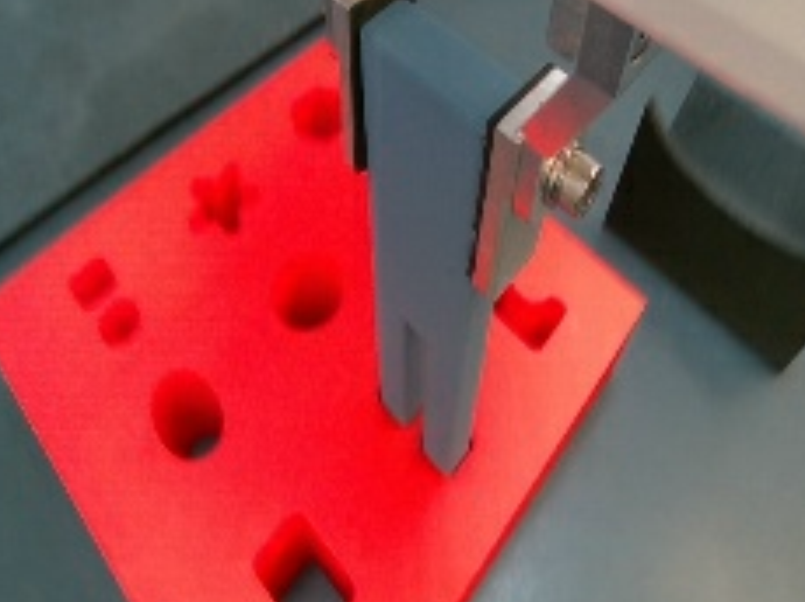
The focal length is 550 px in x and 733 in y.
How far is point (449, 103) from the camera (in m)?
0.117
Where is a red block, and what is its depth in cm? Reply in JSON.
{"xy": [271, 470], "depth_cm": 22.3}
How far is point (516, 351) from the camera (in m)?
0.249
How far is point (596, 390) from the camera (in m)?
0.262
